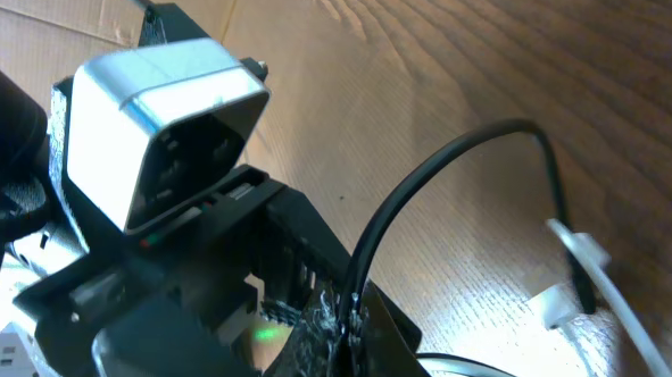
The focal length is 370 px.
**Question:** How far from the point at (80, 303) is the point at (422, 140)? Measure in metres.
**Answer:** That's roughly 0.214 metres.

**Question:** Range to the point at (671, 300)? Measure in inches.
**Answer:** Estimated at 5.5 inches.

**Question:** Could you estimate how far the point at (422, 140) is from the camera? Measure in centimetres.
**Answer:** I'd say 25.9 centimetres.

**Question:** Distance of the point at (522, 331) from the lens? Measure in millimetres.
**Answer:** Somewhere near 184 millimetres.

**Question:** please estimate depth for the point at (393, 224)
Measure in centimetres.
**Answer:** I'd estimate 27.0 centimetres.

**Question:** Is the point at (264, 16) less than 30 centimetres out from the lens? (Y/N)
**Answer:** N

